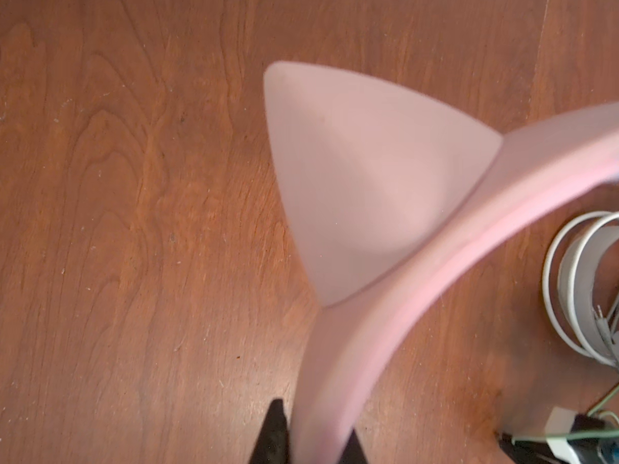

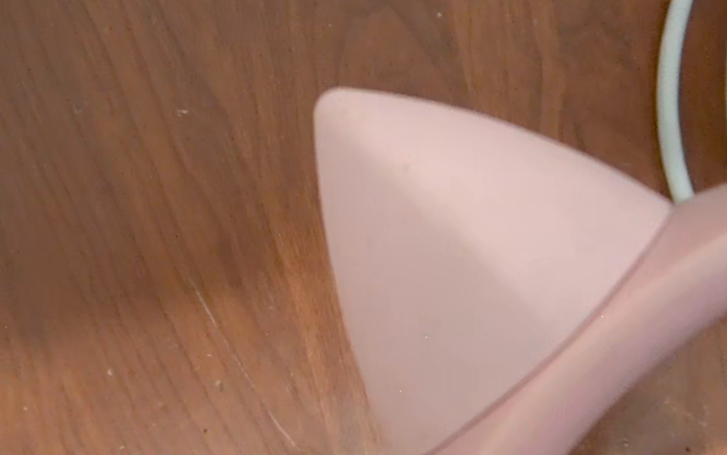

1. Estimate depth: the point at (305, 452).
Relative to the camera, the point at (305, 452) sits at a depth of 17.0 centimetres.
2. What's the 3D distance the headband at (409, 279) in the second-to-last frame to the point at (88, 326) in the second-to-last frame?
Between the headband at (409, 279) in the second-to-last frame and the point at (88, 326) in the second-to-last frame, the distance is 29.6 centimetres.
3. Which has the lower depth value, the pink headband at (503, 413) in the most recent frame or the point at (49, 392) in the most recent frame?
Between the pink headband at (503, 413) in the most recent frame and the point at (49, 392) in the most recent frame, the one that comes first in depth is the pink headband at (503, 413) in the most recent frame.
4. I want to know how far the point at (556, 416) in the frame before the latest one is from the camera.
Looking through the camera, the point at (556, 416) in the frame before the latest one is about 32.8 centimetres away.
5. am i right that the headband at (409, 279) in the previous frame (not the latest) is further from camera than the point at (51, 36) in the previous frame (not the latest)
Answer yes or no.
no
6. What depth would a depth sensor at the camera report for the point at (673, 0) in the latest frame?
The image puts the point at (673, 0) in the latest frame at a depth of 19.2 centimetres.
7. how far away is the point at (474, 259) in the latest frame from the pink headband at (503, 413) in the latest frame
Measured point to point, the pink headband at (503, 413) in the latest frame and the point at (474, 259) in the latest frame are 1.7 centimetres apart.
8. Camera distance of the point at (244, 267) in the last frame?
The camera is separated from the point at (244, 267) in the last frame by 16.6 centimetres.
